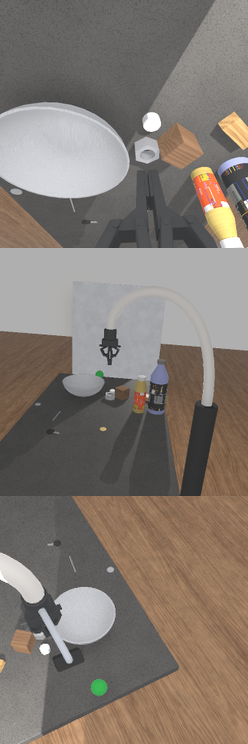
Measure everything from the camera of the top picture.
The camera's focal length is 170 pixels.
<question>Robot, how far are your fingertips from the coin at pixel (16, 191)?</question>
<answer>About 13.2 in from the coin at pixel (16, 191).</answer>
<question>In the approach direction, what's the distance between the fingertips and the nut at pixel (148, 154)?</question>
<answer>4.5 in from the fingertips.</answer>
<question>How much farther forward along the gripper's pointing direction is the bottle at pixel (216, 209) than the fingertips?</question>
<answer>Around 1.7 in to go.</answer>
